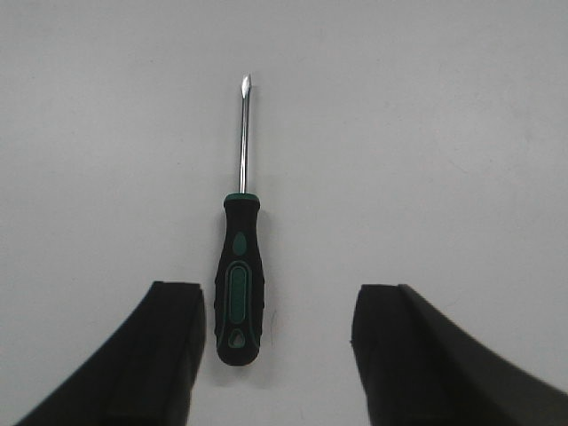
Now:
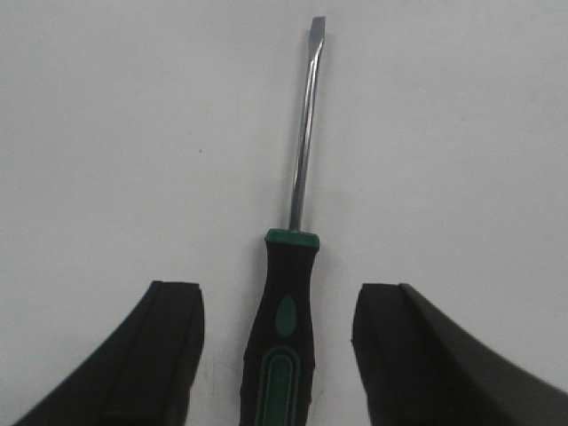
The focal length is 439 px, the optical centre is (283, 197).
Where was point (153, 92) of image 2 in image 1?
[147, 131]
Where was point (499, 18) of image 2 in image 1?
[355, 66]
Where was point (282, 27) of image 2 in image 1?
[226, 86]
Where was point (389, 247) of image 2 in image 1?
[309, 205]
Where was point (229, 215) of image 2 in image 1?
[200, 198]
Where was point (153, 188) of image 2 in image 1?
[148, 188]
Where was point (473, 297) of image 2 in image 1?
[371, 230]
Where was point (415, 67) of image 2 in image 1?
[310, 98]
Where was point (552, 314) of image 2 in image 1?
[427, 234]
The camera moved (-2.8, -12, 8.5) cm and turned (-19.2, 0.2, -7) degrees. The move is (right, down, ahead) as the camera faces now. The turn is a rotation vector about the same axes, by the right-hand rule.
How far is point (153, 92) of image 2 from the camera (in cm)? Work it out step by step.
Match in image 1: (147, 131)
Lens distortion: small
Corrected for the turn = (147, 131) rotated by (19.2, -0.2, 7) degrees = (148, -53)
Parallax in y = -53 - 92 = -145 px
Pixels from centre = -53 - 197 = -250 px
Depth = (focal length × move down - pixels from centre × move ahead) / parallax = (439 × (-12) - (-250) × 8.5) / (-145) = (-5268 - (-2125)) / (-145) = -3143 / (-145) = 21.7 cm
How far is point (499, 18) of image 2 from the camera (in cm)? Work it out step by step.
Match in image 1: (355, 66)
Lens distortion: small
Corrected for the turn = (355, 66) rotated by (19.2, -0.2, 7) degrees = (394, -107)
Parallax in y = -107 - 18 = -125 px
Pixels from centre = -107 - 197 = -304 px
Depth = (focal length × move down - pixels from centre × move ahead) / parallax = (439 × (-12) - (-304) × 8.5) / (-125) = (-5268 - (-2584)) / (-125) = -2684 / (-125) = 21.5 cm
